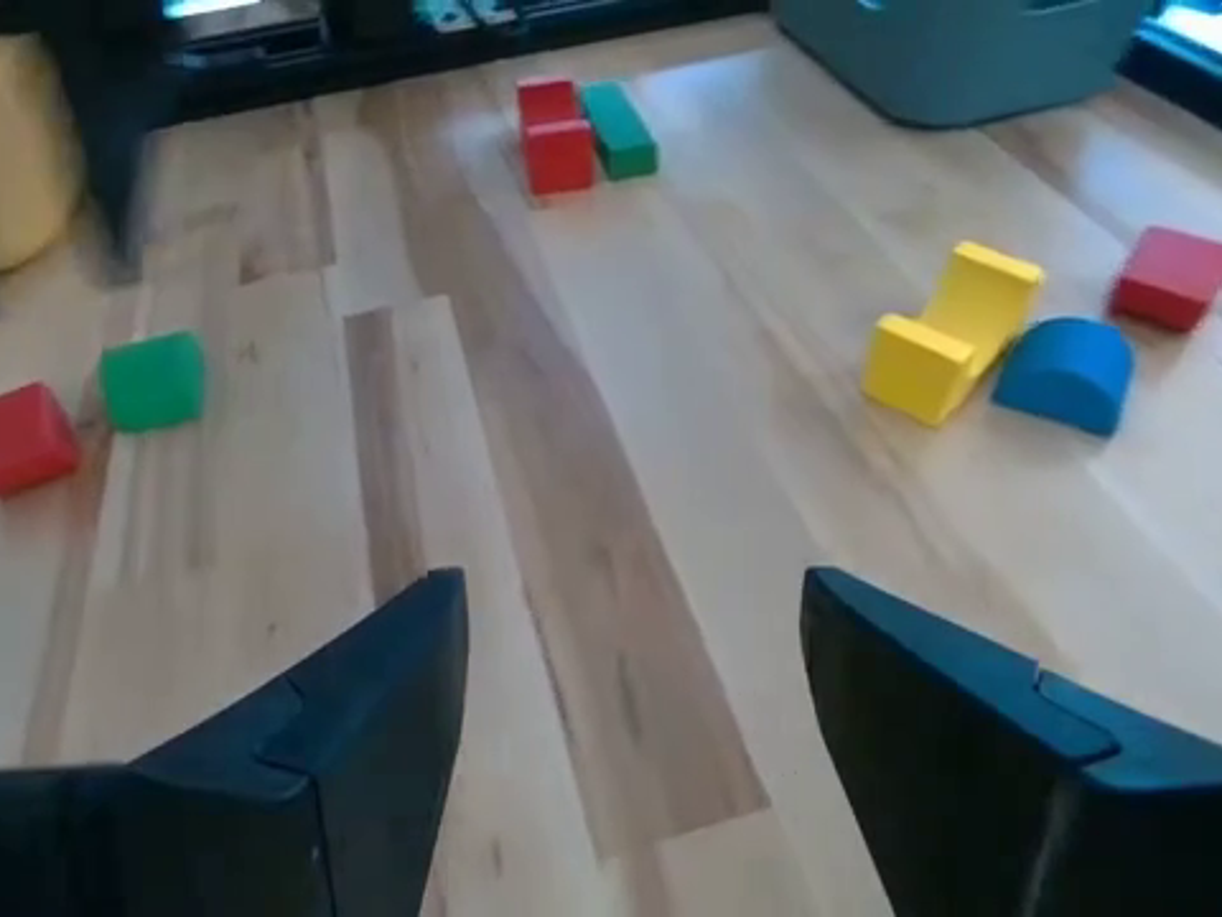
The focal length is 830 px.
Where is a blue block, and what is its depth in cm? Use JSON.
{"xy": [1067, 368], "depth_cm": 25.8}
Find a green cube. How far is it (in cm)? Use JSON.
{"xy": [151, 370], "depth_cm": 30.0}
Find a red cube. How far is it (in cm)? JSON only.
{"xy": [21, 449], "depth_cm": 27.4}
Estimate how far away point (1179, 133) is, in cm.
38.0
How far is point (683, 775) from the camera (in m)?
0.204
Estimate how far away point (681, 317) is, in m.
0.321
